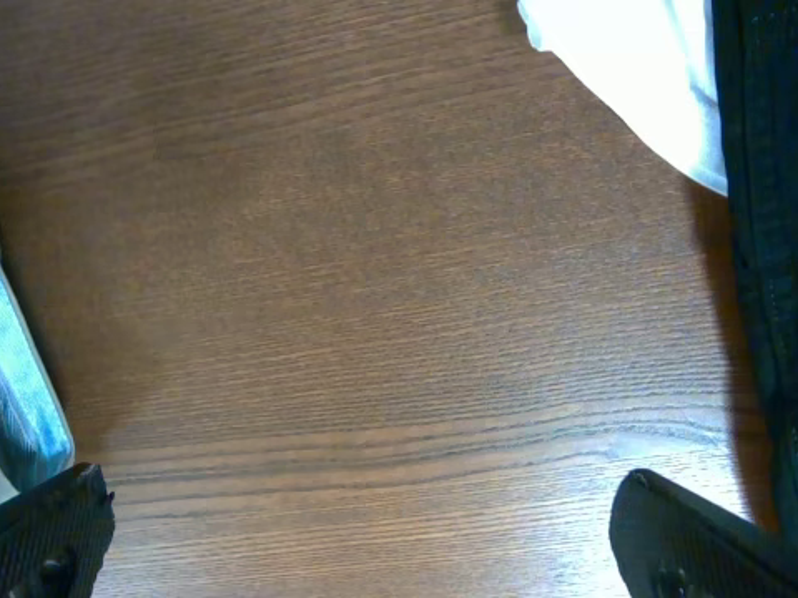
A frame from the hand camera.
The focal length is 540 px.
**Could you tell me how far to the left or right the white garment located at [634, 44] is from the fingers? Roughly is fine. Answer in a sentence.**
The left/right gap between the gripper fingers and the white garment measures 11 cm right.

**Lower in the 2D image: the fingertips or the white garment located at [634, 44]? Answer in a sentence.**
In the 2D image, the fingertips appear lower than the white garment located at [634, 44].

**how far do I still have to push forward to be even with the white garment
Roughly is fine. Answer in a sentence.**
For the fingertips to be even with the white garment, the arm must advance 18 cm.

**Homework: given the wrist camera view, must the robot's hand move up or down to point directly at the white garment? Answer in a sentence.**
Aiming the end effector at the white garment requires, in the camera image, a move up.

